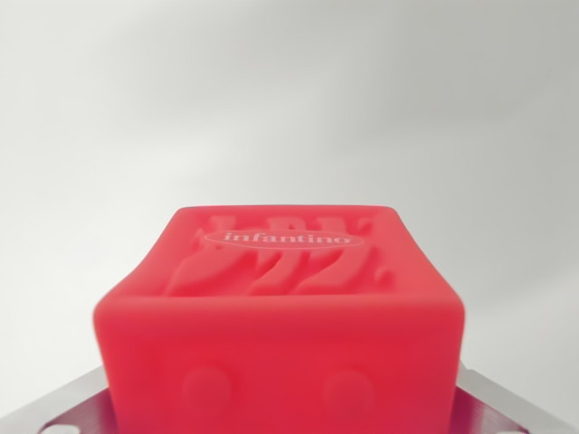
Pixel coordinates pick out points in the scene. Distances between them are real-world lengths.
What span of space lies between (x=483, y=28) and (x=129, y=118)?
0.170 metres

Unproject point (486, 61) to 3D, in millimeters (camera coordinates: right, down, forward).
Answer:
(87, -72, 213)

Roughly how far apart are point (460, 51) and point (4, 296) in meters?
0.264

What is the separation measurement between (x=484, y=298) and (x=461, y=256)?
0.093ft

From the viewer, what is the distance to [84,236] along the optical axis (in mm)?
238

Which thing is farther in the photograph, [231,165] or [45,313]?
[45,313]

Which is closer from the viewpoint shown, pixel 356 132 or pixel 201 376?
pixel 201 376

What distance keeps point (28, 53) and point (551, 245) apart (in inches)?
10.70

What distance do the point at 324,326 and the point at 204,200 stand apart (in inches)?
6.90

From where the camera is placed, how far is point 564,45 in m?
0.211

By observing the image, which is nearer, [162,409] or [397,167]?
[162,409]

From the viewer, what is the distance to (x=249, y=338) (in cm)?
6.8

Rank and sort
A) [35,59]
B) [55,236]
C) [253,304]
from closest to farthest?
[253,304] → [35,59] → [55,236]

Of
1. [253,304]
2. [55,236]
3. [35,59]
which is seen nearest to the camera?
[253,304]

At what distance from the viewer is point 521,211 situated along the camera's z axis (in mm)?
233

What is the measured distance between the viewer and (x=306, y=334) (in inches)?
2.66

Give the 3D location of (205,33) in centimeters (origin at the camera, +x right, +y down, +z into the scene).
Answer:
(-4.2, -8.4, 21.0)

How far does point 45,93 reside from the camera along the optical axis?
0.218 m

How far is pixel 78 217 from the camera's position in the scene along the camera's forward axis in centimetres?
23.6

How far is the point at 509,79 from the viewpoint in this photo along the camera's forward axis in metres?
0.215

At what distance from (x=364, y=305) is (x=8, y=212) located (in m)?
0.228

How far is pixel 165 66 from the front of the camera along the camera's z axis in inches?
8.44

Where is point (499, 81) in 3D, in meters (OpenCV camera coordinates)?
(0.095, -0.064, 0.215)
